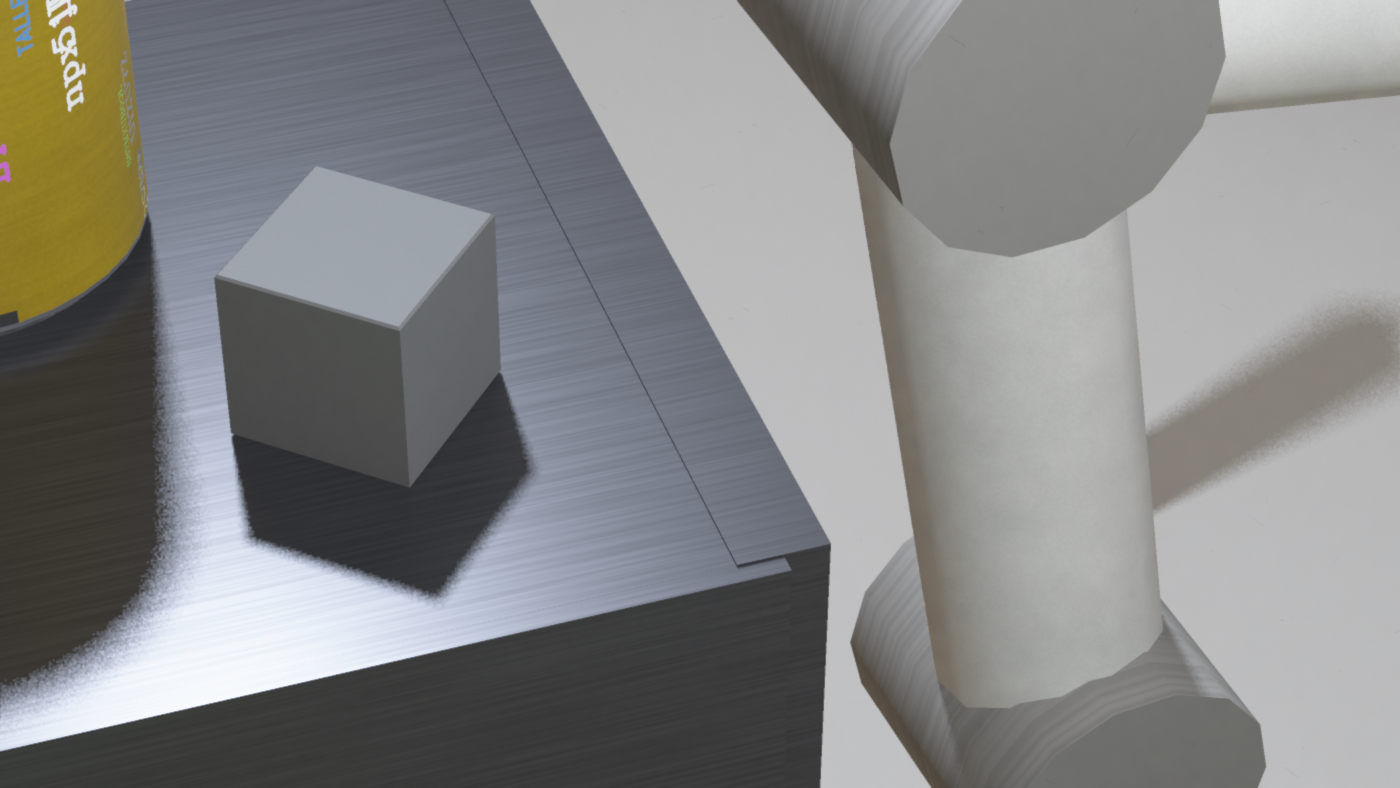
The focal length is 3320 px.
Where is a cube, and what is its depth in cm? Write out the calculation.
Position in the image: (360, 324)
Endpoints: (319, 459), (394, 188)
Span in the image = √((394 - 319)² + (459 - 188)²) = 281 px
Actual span ≈ 4.7 cm
Depth = focal length · actual span / span in the image = 3320 · 4.7 / 281 = 55.5 cm
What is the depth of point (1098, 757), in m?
0.91
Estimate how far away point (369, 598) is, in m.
0.53
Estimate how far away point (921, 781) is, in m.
2.06
